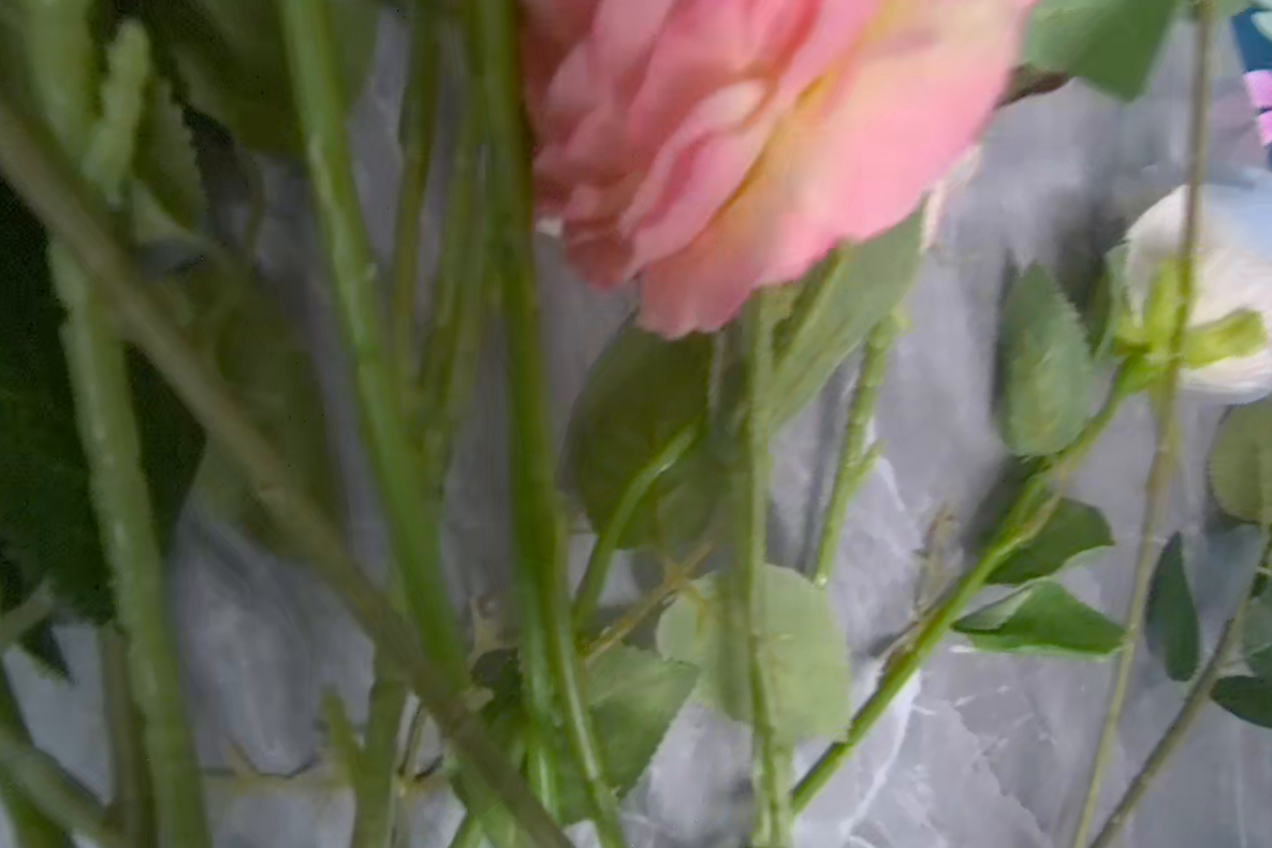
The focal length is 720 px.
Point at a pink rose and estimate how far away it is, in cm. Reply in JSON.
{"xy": [772, 3], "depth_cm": 7.6}
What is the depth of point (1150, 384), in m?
0.232
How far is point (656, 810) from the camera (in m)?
0.164
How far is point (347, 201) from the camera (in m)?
0.079
